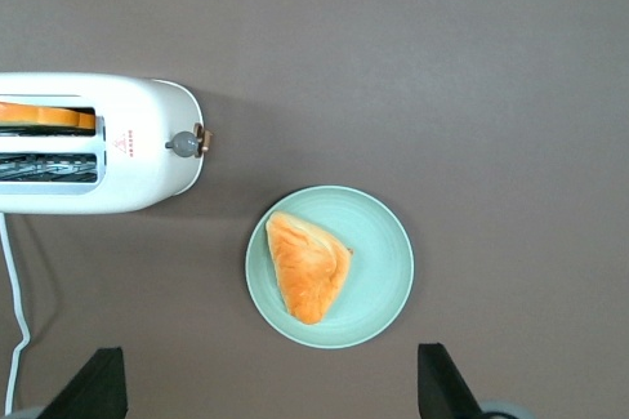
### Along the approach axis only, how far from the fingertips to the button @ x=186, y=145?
12.3 in

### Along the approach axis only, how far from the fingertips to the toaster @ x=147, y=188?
11.7 in

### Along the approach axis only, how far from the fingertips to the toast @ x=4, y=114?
9.2 in

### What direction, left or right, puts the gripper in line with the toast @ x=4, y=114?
Left

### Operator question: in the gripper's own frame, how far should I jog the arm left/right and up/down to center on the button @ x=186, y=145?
Left 4.1 in / up 1.4 in

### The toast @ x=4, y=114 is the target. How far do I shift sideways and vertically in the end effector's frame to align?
Left 8.9 in / up 2.6 in

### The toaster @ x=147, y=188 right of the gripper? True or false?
False

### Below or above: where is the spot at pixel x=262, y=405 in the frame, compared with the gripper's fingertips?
Below

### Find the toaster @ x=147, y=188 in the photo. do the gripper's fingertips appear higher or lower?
Lower

